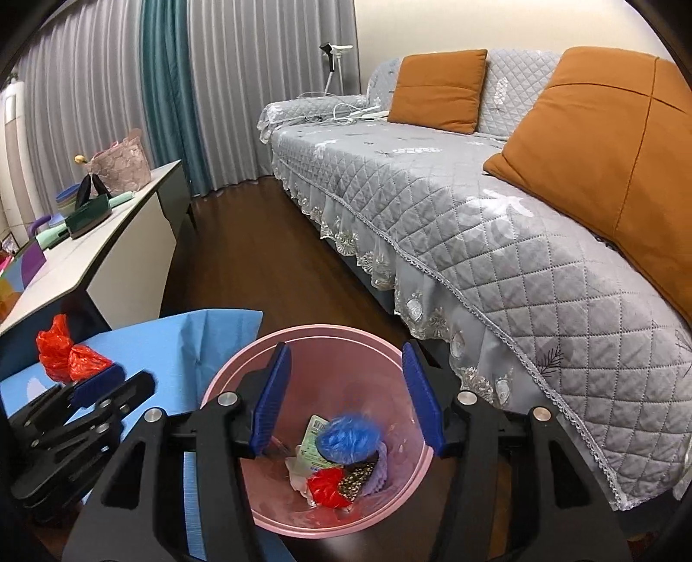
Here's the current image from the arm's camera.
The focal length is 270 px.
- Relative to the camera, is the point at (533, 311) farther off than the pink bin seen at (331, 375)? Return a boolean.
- false
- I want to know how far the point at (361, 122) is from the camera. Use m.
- 1.152 meters
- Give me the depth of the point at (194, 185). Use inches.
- 66.9 inches
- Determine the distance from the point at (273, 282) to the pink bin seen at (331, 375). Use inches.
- 22.7 inches
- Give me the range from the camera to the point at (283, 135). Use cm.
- 105.6 centimeters
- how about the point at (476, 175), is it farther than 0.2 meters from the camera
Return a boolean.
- true
